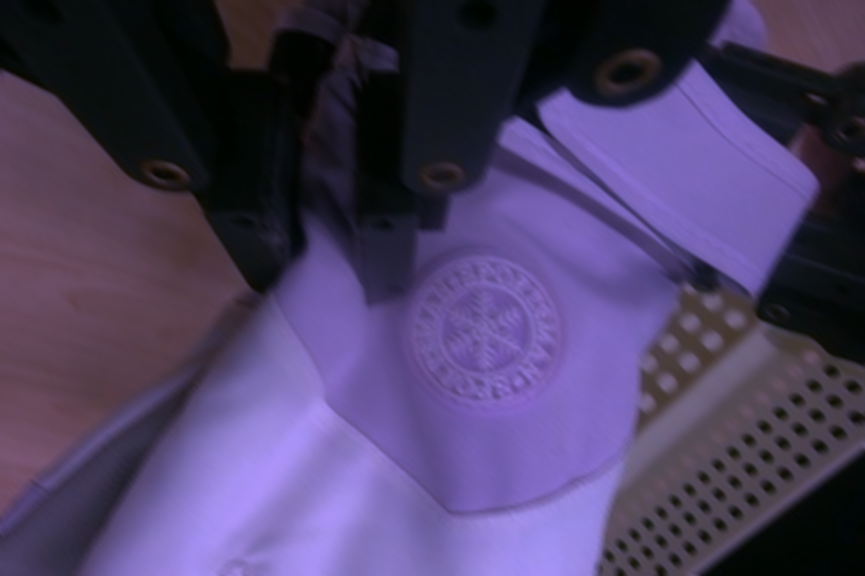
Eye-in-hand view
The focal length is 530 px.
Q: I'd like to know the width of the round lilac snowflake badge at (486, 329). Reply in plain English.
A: Maybe 2.7 centimetres.
